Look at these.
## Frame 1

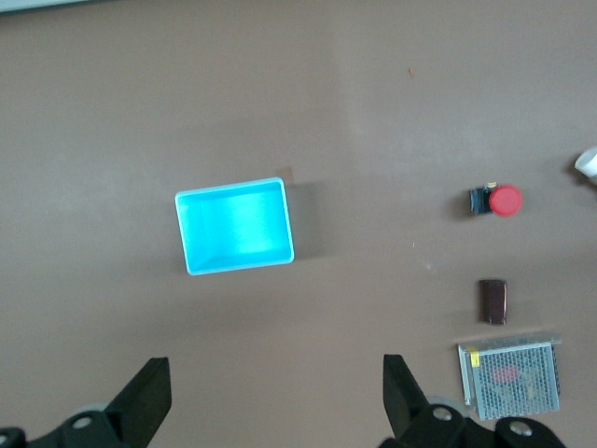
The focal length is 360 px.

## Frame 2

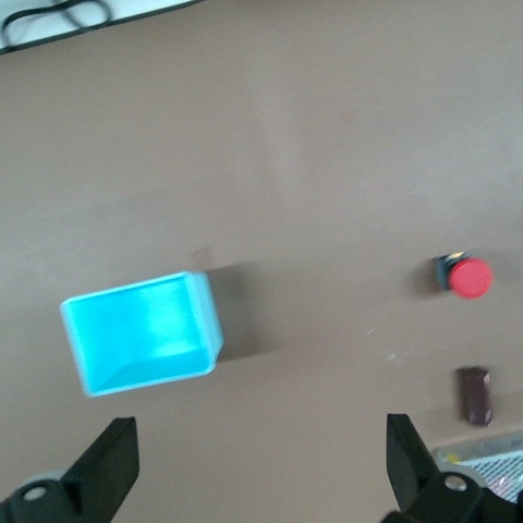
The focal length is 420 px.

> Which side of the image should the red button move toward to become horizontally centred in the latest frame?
Left
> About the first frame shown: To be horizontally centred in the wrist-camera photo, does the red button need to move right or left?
Left
